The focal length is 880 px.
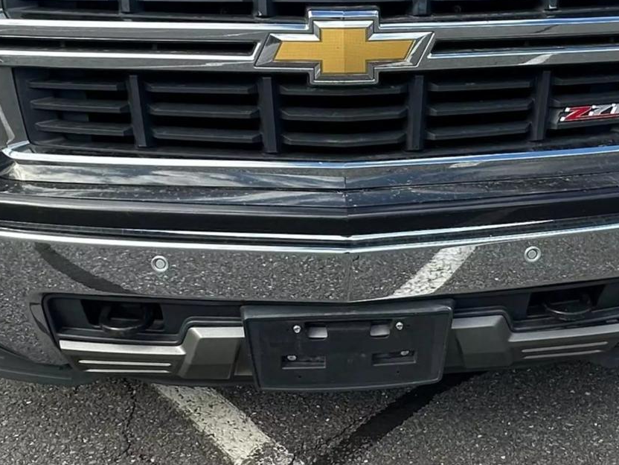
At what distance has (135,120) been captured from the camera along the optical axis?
193 centimetres

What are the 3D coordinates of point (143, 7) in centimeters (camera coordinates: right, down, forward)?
(-34, -47, 182)

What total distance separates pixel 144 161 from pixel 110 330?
1.26 ft

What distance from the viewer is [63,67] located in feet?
6.18

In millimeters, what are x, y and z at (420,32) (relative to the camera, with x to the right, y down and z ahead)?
(231, -416, 1777)

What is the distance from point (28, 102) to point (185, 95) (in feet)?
1.13

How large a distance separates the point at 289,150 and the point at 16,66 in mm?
608

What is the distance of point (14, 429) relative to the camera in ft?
8.36

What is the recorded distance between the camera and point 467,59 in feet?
5.98

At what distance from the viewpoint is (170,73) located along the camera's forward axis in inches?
74.0

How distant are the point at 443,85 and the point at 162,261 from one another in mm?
707

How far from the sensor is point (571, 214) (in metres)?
1.86

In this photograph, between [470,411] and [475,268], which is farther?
[470,411]

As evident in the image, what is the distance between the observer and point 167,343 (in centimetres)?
197

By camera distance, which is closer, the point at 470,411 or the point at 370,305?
the point at 370,305

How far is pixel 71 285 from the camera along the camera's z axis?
193 centimetres

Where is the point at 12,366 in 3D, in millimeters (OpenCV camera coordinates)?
(-694, 308, 2175)

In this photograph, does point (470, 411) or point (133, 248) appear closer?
point (133, 248)

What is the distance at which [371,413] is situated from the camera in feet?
8.26

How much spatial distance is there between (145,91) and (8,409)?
3.93 feet

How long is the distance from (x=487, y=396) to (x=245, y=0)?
54.6 inches
